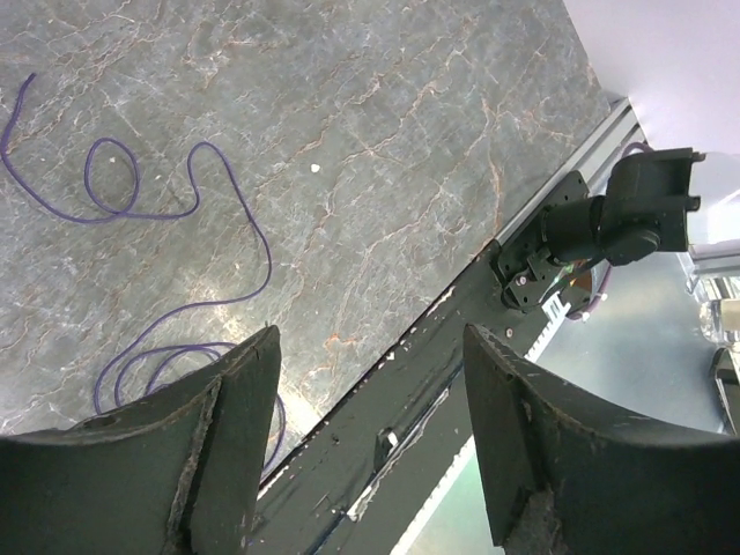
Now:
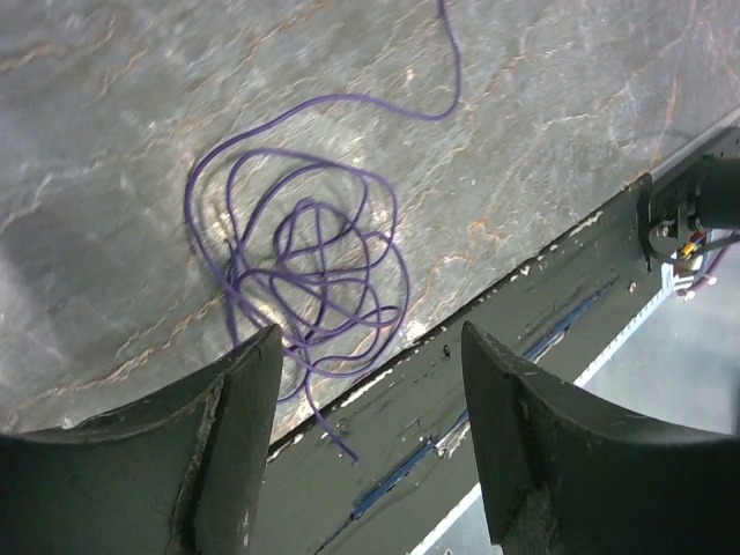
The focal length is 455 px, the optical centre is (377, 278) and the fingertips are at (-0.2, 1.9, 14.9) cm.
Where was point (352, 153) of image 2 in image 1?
[207, 332]
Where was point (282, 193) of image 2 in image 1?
[162, 375]
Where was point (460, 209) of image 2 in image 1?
[311, 334]
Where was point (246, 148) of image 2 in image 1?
[128, 358]
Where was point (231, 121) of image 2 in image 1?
[114, 346]
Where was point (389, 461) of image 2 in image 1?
[308, 536]
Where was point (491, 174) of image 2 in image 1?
[331, 300]
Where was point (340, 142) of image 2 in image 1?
[196, 328]
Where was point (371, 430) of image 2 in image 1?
[285, 515]
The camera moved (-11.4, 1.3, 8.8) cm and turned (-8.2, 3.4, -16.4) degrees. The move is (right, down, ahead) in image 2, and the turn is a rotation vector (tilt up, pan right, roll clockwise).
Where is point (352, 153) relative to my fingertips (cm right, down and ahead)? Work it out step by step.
Match in image 1: (207, 332)
Lens distortion: small
Corrected for the turn = (207, 332) rotated by (8.2, -3.4, 16.4) degrees = (176, 213)
Parallax in x = 176 - 352 = -176 px
Pixels from centre = 176 - 377 = -201 px
Depth = (focal length * move right - pixels from centre * move ahead) / parallax = (455 * (-11.4) - (-201) * 8.8) / (-176) = (-5187 - (-1768.8)) / (-176) = -3418.2 / (-176) = 19.4 cm
Right of the camera = (x - centre x) * depth / focal length = (352 - 377) * 19.4 / 455 = -1.1 cm
Down from the camera = (y - centre y) * depth / focal length = (153 - 278) * 19.4 / 455 = -5.3 cm
Offset = (right, down, depth) - fingertips = (-1.1, -5.3, 19.4) - (-0.2, 1.9, 14.9) = (-0.9, -7.2, 4.5) cm
Between the fingers? no
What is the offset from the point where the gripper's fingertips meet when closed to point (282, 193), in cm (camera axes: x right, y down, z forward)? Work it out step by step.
Match in image 1: (162, 375)
Lens distortion: small
Corrected for the turn = (162, 375) rotated by (8.2, -3.4, 16.4) degrees = (121, 242)
Parallax in x = 121 - 282 = -161 px
Pixels from centre = 121 - 377 = -256 px
Depth = (focal length * move right - pixels from centre * move ahead) / parallax = (455 * (-11.4) - (-256) * 8.8) / (-161) = (-5187 - (-2252.8)) / (-161) = -2934.2 / (-161) = 18.2 cm
Right of the camera = (x - centre x) * depth / focal length = (282 - 377) * 18.2 / 455 = -3.8 cm
Down from the camera = (y - centre y) * depth / focal length = (193 - 278) * 18.2 / 455 = -3.4 cm
Offset = (right, down, depth) - fingertips = (-3.8, -3.4, 18.2) - (-0.2, 1.9, 14.9) = (-3.6, -5.3, 3.3) cm
Between the fingers? no
